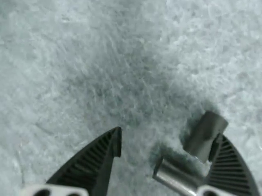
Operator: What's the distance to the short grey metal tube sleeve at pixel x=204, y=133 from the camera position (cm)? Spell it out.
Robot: Thirteen centimetres
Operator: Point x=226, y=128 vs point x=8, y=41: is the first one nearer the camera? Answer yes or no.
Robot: Yes
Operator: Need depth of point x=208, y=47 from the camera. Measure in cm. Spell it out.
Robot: Fifteen centimetres
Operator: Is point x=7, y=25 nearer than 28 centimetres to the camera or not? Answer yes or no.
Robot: Yes
